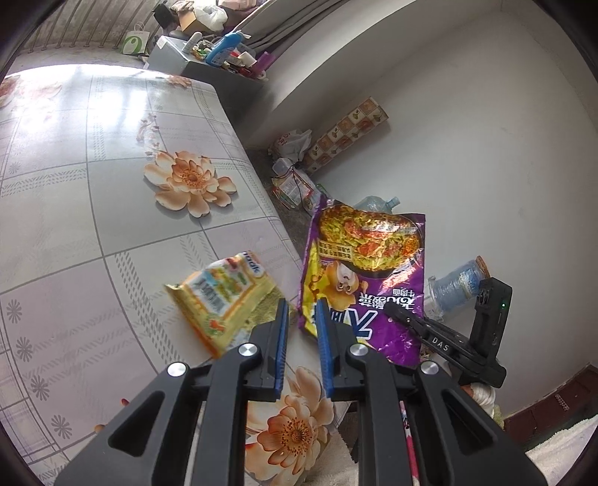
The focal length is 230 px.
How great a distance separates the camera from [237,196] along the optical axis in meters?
0.269

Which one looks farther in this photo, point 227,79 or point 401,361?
point 227,79

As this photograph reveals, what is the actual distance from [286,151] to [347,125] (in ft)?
1.448

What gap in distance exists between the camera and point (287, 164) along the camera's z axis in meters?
1.360

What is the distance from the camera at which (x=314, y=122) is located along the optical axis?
144.1 cm

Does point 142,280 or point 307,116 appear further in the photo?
point 307,116

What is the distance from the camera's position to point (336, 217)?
0.313 metres

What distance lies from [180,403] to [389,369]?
0.066m

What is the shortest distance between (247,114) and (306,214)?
0.740 metres

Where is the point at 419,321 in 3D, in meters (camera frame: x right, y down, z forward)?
(0.134, 0.078, 0.220)

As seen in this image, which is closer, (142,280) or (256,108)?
(142,280)

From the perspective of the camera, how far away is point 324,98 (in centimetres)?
123.2

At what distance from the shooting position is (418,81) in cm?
114.3

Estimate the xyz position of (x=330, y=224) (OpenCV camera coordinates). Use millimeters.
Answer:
(43, -37, 308)

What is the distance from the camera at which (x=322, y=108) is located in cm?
132.6

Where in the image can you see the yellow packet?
[224, 295]

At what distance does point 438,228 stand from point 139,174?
5.597 feet

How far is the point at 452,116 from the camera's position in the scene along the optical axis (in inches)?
44.25
